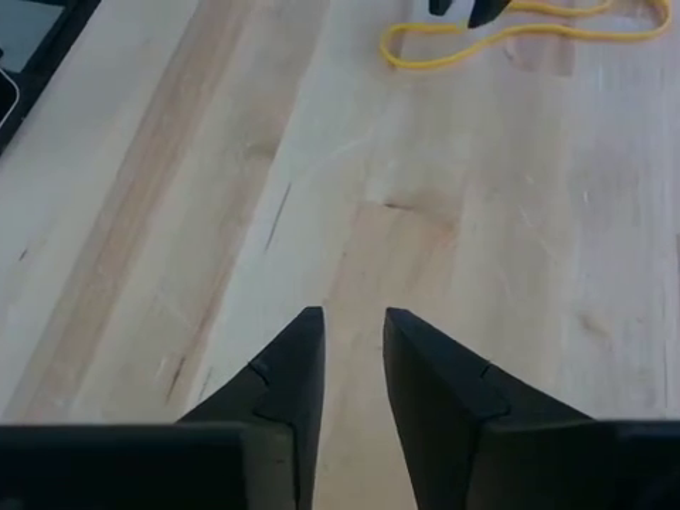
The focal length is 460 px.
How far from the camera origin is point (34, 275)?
0.653ft

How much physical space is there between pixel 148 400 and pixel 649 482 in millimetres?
174

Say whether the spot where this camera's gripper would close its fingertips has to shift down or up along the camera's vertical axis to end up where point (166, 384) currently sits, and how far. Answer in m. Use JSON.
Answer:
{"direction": "down", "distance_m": 0.033}

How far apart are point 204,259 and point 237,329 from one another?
0.116 feet

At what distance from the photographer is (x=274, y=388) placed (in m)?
0.07

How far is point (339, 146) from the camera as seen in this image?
222 mm

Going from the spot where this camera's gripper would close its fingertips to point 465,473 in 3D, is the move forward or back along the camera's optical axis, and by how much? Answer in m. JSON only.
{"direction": "back", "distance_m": 0.043}

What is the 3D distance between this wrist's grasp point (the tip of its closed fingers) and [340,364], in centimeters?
7.4

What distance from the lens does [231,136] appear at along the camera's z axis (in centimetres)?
22.7

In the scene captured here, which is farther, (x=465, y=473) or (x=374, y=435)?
(x=374, y=435)

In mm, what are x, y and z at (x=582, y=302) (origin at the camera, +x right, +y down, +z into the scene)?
(96, 19, 187)

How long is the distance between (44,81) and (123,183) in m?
0.09

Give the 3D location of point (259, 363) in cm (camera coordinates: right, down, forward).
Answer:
(-1.3, 1.8, 7.4)

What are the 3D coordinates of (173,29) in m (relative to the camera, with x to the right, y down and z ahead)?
(-0.096, -0.130, 0.260)

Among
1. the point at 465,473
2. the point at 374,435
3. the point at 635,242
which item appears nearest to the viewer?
the point at 465,473

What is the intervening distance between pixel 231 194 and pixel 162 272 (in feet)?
0.15

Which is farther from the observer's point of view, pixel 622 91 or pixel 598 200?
pixel 622 91

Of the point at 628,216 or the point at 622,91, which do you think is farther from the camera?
the point at 622,91

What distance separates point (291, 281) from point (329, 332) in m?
0.03

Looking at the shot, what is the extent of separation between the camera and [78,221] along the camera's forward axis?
21.0 cm

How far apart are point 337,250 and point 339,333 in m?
0.04

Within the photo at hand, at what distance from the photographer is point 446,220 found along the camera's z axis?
0.20 m

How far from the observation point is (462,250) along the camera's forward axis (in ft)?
0.65

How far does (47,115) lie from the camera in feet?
0.78

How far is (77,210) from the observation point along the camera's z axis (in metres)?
0.21

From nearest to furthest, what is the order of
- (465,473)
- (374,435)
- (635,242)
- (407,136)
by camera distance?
(465,473)
(374,435)
(635,242)
(407,136)

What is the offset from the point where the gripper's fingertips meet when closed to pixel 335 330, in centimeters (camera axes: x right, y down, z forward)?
(-0.7, 1.2, 7.5)
